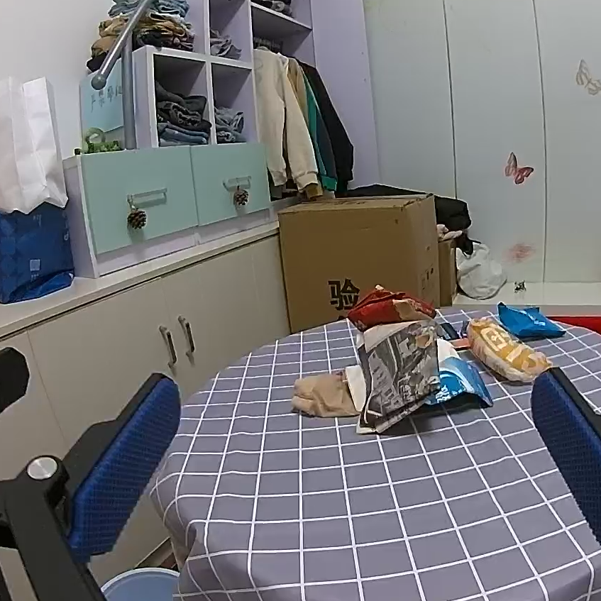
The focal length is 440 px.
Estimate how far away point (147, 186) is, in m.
1.04
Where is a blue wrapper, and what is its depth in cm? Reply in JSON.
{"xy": [528, 321], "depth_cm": 59.3}
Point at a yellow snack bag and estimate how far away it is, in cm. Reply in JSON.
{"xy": [507, 357], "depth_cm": 47.5}
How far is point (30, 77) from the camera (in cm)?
96.2
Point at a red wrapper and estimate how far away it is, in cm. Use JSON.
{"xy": [390, 305], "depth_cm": 48.9}
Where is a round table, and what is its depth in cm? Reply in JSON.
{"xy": [390, 538], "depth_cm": 27.1}
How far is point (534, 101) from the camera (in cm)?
164.0
